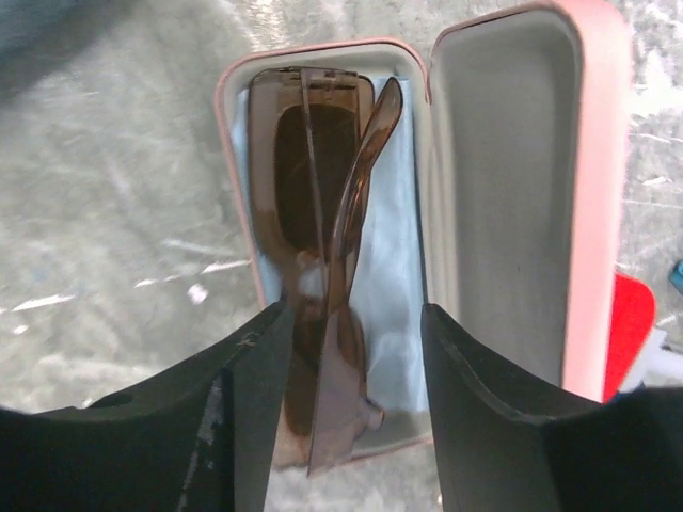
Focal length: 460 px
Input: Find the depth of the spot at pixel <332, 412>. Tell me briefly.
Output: Roughly 17.7 cm.
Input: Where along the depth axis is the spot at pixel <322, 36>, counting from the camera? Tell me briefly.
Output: Around 15.6 cm.
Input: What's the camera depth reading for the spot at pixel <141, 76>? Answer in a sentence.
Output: I'd say 15.1 cm.
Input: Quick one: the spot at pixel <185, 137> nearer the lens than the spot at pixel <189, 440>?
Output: no
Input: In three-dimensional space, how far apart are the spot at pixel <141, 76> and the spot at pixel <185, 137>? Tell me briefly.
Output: Around 2.2 cm.
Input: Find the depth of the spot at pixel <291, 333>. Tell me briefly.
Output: 14.9 cm or so.
